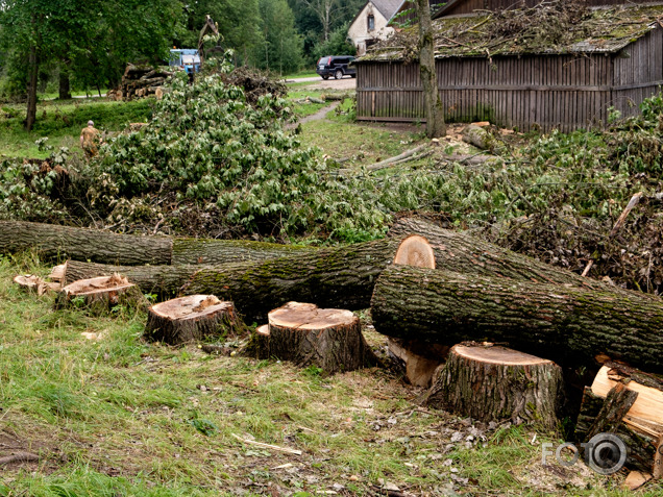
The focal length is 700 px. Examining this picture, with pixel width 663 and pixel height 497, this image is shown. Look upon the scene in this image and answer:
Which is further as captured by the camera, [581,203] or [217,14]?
[217,14]

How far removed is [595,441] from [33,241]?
22.7 ft

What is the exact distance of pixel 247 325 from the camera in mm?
6479

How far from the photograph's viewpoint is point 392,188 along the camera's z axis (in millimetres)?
10480

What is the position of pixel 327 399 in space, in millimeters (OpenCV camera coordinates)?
(-26, 1052, 4895)

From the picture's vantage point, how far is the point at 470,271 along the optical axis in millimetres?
5764

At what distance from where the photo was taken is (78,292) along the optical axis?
21.9ft

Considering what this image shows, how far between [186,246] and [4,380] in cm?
342

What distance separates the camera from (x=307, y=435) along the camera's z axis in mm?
4342

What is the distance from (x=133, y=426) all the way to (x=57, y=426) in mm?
421

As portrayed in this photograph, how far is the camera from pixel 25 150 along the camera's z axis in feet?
64.9

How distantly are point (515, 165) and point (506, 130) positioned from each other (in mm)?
10671

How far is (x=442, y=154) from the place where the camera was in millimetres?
17209

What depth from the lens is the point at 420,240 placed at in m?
5.76

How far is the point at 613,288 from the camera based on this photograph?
5672mm

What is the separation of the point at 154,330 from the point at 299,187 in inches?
155

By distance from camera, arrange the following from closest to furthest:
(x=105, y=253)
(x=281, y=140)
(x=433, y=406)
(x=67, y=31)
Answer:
(x=433, y=406) → (x=105, y=253) → (x=281, y=140) → (x=67, y=31)

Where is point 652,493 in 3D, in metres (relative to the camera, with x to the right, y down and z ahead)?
(1.69, 1.29, 3.73)

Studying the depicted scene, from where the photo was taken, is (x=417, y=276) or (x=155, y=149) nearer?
(x=417, y=276)

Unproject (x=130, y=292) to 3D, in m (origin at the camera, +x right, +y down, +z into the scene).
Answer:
(-1.94, 0.42, 6.75)

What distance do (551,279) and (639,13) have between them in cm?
1714

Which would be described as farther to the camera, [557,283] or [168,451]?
[557,283]

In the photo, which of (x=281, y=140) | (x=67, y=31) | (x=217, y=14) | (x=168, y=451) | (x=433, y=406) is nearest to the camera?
(x=168, y=451)
